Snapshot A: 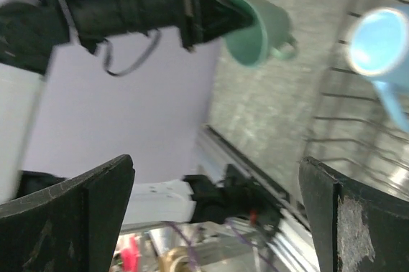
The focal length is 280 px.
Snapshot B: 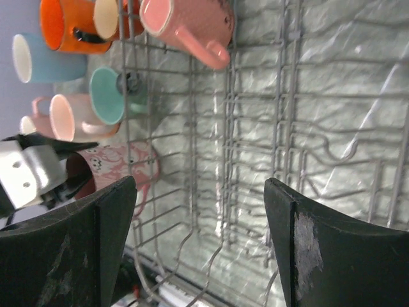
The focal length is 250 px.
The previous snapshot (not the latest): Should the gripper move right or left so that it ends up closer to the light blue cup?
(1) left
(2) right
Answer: 2
